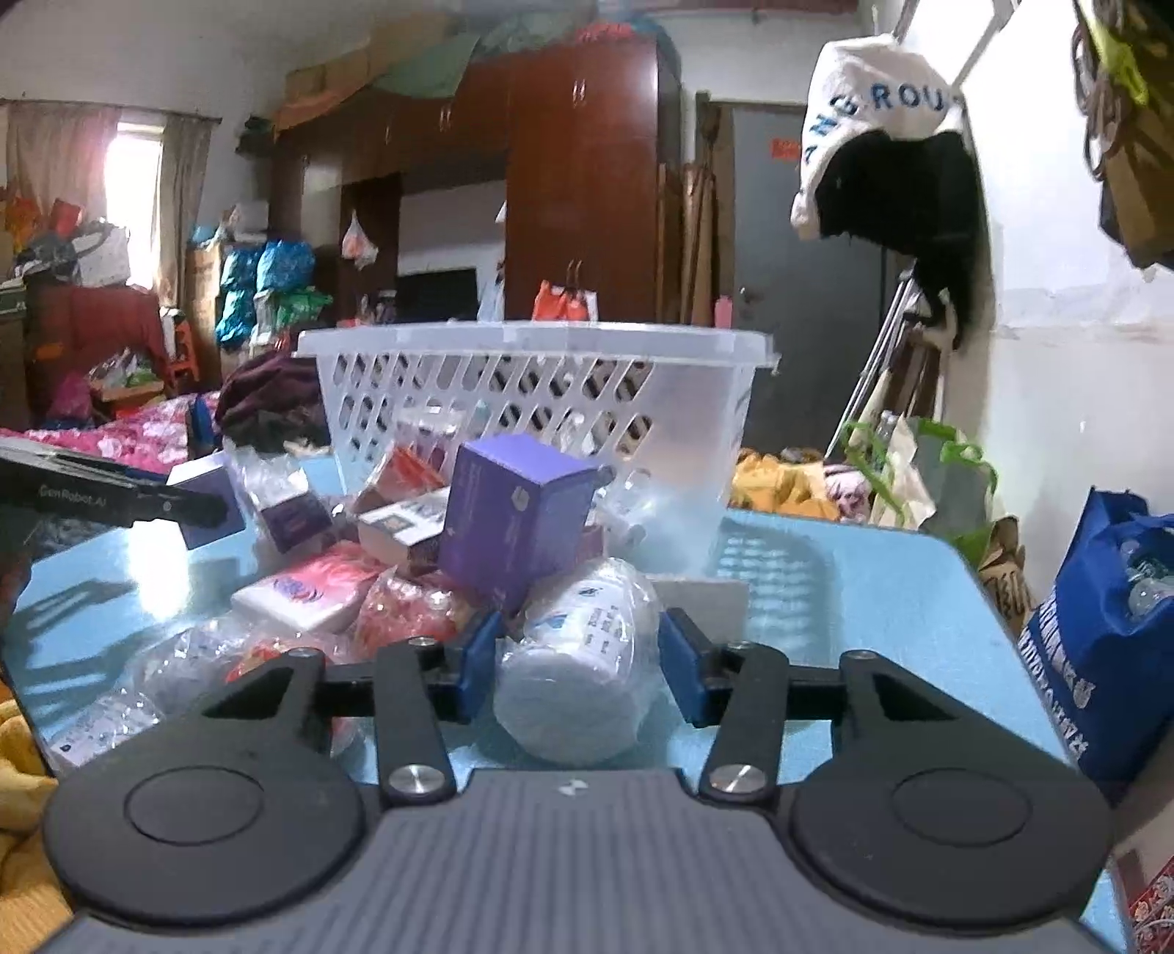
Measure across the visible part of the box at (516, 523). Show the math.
True size: about 4.9 cm
Opposite edges: (448, 504), (580, 541)
Size in the image = sqrt((580 - 448)^2 + (541 - 504)^2) = 137 px
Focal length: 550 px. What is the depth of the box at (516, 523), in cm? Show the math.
Depth = focal length * true size / size in the image = 550 * 4.9 / 137 = 19.7 cm
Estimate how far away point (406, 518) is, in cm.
21.7
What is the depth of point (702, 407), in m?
0.237
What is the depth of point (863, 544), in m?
0.329
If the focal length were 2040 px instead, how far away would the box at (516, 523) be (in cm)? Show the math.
Depth = focal length * true size / size in the image = 2040 * 4.9 / 137 = 73.0 cm
